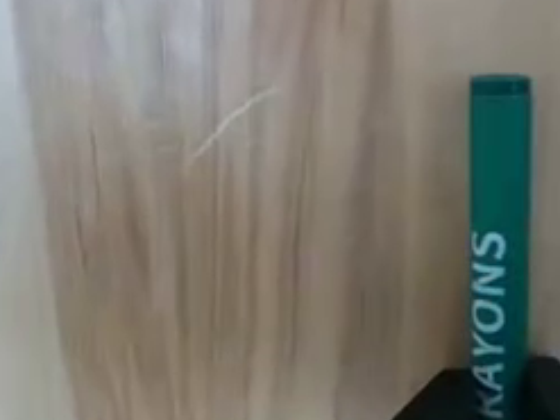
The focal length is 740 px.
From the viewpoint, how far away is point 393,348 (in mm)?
90

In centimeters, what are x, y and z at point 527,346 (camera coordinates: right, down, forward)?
(3.0, 1.7, 8.6)

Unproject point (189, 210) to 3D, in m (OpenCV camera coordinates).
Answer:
(-0.010, 0.000, 0.091)

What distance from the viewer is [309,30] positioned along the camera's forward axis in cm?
8.3

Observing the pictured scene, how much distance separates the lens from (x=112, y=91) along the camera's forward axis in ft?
0.295

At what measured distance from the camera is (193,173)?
9.0 centimetres

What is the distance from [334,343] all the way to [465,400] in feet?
0.058

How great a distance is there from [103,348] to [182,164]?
1.05 inches

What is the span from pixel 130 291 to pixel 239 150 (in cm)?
2.3

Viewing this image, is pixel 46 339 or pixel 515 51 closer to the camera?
pixel 515 51

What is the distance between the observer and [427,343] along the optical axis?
8.9 centimetres

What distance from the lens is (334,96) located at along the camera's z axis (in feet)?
0.277

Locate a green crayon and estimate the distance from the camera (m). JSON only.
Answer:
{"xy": [495, 264], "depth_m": 0.083}

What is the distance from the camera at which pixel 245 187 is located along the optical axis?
89 mm

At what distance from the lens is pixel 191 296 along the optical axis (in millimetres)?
94
